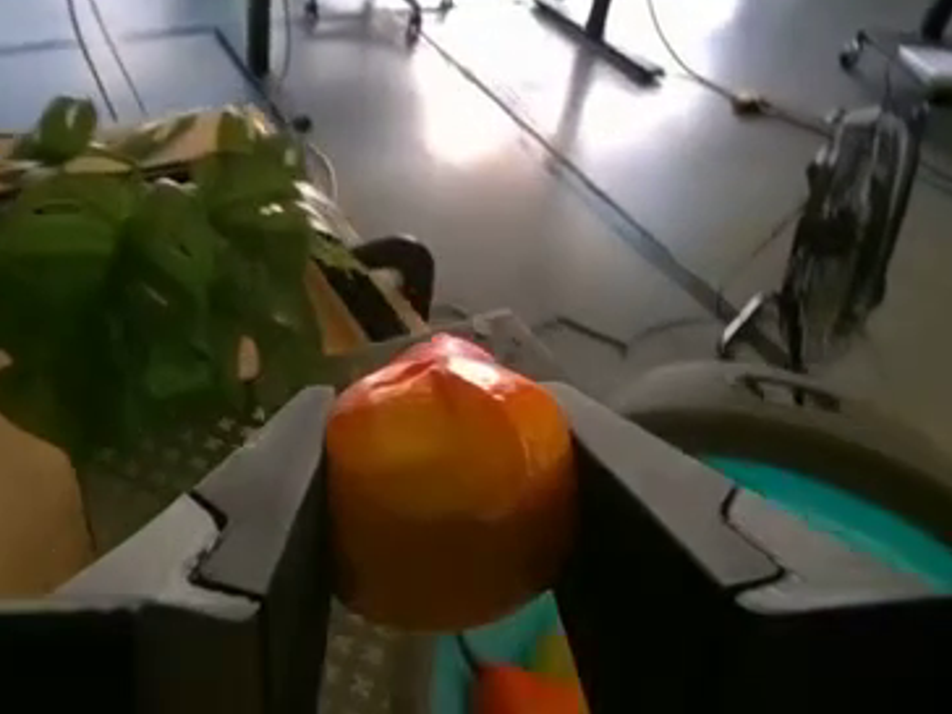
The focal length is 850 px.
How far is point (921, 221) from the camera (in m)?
2.366
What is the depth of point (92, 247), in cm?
32.0
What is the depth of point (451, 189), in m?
2.333
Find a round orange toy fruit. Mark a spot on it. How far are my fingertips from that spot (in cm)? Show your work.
Where the fingertips would meet: pixel (446, 413), depth: about 10.9 cm
Round orange toy fruit: pixel (445, 469), depth: about 8.3 cm
Ahead = object depth - fingertip depth = 8.3 - 10.9 = -2.6 cm
Right of the fingertips: about -0.3 cm
Down from the fingertips: about 0.1 cm
Straight-line distance = sqrt(ahead^2 + right^2 + down^2) = sqrt((-2.6)^2 + (-0.3)^2 + 0.1^2) = 2.6 cm
